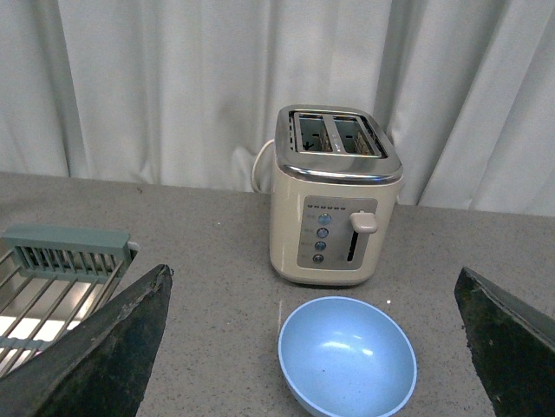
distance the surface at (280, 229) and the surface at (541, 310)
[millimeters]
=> 377mm
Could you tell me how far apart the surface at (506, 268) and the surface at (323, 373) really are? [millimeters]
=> 365mm
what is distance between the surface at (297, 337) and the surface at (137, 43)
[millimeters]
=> 511mm
